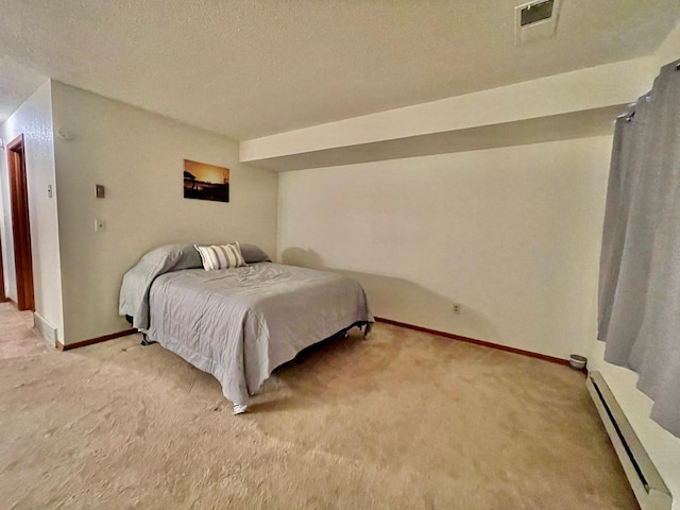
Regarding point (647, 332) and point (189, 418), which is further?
point (189, 418)

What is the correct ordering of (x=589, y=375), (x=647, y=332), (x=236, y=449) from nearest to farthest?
(x=647, y=332), (x=236, y=449), (x=589, y=375)

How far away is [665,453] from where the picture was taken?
4.05ft

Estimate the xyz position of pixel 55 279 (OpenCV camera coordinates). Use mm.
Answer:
(-2643, 232, 2576)

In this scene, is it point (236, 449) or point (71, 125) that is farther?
point (71, 125)

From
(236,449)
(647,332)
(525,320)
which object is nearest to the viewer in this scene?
(647,332)

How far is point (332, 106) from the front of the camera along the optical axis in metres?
2.65

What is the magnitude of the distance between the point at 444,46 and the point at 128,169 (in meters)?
3.07

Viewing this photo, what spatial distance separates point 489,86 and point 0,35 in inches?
133

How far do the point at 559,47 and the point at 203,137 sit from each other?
3.52 meters

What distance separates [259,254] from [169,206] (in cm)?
116

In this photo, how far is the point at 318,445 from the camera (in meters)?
1.56

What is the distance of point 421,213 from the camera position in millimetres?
3322

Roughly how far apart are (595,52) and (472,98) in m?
0.75

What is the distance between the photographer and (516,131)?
93.3 inches

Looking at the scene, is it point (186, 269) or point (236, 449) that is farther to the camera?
point (186, 269)

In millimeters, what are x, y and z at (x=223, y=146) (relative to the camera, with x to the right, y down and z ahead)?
(-1549, -1450, 3688)

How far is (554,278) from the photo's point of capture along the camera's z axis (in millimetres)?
2670

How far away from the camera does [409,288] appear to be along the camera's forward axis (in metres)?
3.45

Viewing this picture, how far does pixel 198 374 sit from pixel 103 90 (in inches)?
105

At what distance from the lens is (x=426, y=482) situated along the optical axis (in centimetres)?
135

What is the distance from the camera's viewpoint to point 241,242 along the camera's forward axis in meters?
4.05

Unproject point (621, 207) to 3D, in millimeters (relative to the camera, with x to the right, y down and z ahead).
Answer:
(1777, -299, 1752)
